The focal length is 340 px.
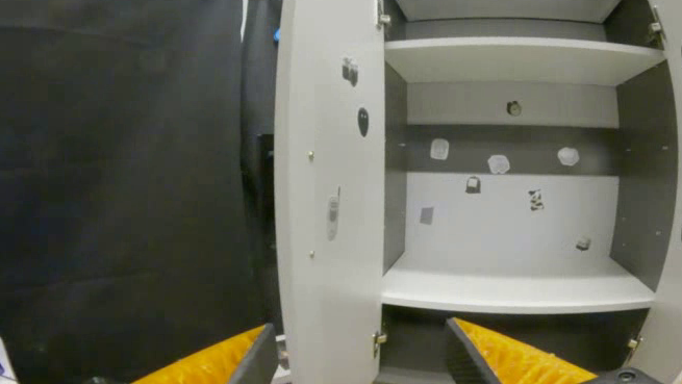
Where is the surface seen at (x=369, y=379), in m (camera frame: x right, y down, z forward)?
(0.040, 0.346, 0.459)

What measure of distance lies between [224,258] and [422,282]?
2.492 ft

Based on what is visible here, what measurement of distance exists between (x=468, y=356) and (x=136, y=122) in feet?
3.071

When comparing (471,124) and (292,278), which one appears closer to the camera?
(292,278)

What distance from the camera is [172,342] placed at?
2.927ft

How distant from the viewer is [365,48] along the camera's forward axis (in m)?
0.374

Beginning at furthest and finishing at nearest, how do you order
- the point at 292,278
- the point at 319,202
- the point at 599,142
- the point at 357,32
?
the point at 599,142
the point at 357,32
the point at 319,202
the point at 292,278

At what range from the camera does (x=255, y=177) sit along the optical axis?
3.618 ft

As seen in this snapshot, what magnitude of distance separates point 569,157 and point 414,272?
0.412 meters

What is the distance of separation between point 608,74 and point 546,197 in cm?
31.4

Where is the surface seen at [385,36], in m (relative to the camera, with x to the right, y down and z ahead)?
(0.067, -0.277, 0.468)

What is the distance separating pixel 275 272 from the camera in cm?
118.5

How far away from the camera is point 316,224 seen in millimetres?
286

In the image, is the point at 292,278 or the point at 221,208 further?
the point at 221,208

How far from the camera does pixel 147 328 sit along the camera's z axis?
821mm

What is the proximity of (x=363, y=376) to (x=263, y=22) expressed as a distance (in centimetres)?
120.4

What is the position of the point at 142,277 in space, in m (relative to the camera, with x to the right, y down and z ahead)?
(-0.582, 0.285, 0.818)

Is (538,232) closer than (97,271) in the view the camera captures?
Yes

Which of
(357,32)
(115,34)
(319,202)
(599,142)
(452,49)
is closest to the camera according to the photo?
(319,202)

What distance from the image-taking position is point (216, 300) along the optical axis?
1039 mm

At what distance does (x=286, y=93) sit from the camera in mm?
237

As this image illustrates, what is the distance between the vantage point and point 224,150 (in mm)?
1027

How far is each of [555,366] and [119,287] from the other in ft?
3.303
